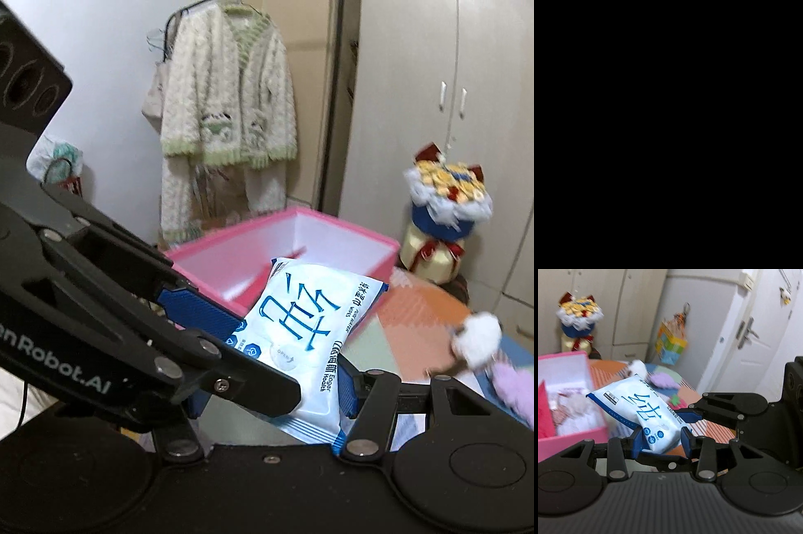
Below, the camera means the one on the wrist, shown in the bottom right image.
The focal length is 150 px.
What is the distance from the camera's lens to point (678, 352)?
0.94 meters

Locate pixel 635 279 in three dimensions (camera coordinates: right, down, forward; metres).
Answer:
(-0.231, -0.863, 0.804)

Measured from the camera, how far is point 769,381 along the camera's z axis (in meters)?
1.40

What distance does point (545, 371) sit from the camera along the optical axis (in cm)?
33.2

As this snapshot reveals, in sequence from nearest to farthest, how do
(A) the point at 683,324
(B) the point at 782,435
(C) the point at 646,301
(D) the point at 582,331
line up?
(B) the point at 782,435 < (D) the point at 582,331 < (A) the point at 683,324 < (C) the point at 646,301

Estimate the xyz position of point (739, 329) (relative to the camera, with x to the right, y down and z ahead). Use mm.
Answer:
(424, -429, 777)

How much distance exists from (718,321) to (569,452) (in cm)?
87.8

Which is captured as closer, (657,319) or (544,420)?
(544,420)

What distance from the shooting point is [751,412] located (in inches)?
6.13

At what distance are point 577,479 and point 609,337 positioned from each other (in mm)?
1165

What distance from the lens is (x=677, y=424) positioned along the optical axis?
167mm

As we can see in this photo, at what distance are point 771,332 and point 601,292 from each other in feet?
4.33

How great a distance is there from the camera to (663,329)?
0.98 meters

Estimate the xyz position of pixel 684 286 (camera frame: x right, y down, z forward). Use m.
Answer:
(0.115, -0.817, 0.853)

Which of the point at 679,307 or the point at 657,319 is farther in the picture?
the point at 657,319

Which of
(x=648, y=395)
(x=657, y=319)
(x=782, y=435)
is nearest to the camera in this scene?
(x=782, y=435)

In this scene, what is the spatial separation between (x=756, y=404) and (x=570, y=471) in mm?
189

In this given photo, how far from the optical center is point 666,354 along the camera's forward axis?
944 mm

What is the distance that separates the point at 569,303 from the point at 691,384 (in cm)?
89.0

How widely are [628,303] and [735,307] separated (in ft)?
2.42

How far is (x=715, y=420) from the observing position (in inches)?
7.02

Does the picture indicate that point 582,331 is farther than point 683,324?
No

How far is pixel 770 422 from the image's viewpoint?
0.456 ft
